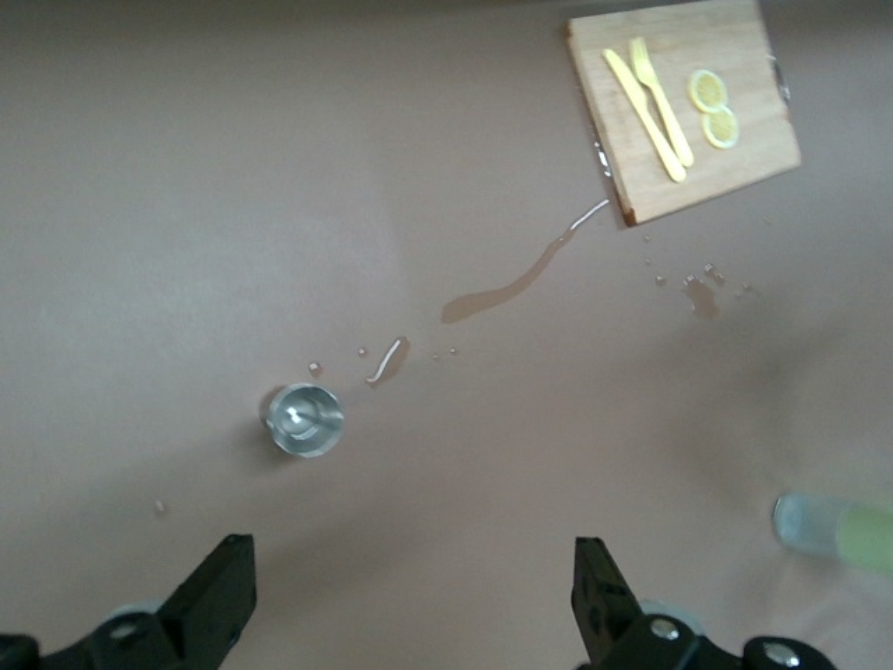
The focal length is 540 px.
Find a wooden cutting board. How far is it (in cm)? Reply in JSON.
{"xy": [740, 168], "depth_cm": 68.9}
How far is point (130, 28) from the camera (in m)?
0.43
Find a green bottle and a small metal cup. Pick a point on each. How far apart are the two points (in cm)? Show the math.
Green bottle: pixel (837, 528), depth ≈ 64.3 cm
Small metal cup: pixel (304, 420), depth ≈ 44.9 cm
Offset across the image ≈ 60.7 cm
Depth offset = 64.3 - 44.9 = 19.4 cm
Straight-line distance = √(offset across the image² + depth offset²) = √(60.7² + 19.4²) = 63.7 cm
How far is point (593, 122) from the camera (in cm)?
61.3
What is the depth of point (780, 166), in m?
0.72
